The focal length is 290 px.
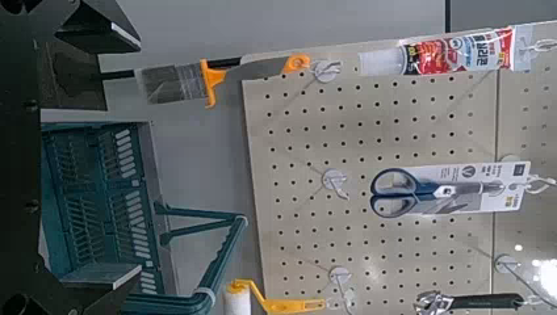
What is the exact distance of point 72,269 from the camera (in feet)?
1.345

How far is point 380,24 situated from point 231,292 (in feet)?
1.613

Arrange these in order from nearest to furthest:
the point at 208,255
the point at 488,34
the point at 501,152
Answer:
the point at 488,34 < the point at 501,152 < the point at 208,255

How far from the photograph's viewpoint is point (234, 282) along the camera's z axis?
0.434 m

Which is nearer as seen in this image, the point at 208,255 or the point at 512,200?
the point at 512,200

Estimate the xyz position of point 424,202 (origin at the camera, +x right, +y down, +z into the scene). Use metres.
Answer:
(0.199, 0.058, 0.391)

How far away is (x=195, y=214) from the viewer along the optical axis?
0.389m

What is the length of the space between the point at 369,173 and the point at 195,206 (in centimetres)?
32.1

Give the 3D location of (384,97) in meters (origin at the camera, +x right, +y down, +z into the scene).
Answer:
(0.165, -0.101, 0.452)

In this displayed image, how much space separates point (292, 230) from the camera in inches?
19.44

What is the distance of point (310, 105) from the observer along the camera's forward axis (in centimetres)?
46.0

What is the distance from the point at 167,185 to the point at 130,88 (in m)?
0.187

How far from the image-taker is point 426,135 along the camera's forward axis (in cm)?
45.7

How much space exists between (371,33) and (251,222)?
394 millimetres

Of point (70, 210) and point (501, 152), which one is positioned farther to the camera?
point (501, 152)

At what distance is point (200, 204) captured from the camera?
1.754ft

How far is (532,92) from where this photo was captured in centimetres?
43.8

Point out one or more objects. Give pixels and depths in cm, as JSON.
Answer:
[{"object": "crate", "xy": [92, 197], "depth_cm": 39.0}, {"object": "blue scissors", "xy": [410, 190], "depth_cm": 37.8}]
